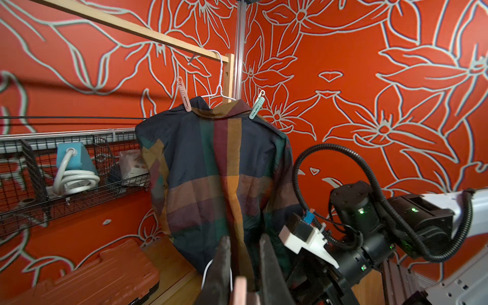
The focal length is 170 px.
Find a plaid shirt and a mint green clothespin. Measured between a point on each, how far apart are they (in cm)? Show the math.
Plaid shirt: at (217, 157), depth ≈ 41.3 cm
Mint green clothespin: at (260, 101), depth ≈ 42.7 cm
Difference across the image ≈ 16.6 cm
Depth difference = 42.7 - 41.3 = 1.4 cm
Straight-line distance = √(difference across the image² + depth difference²) = √(16.6² + 1.4²) = 16.7 cm
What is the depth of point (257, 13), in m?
0.820
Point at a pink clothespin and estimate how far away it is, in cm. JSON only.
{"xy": [180, 84], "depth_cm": 37.3}
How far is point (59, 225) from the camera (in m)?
0.435
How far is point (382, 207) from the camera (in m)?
0.235
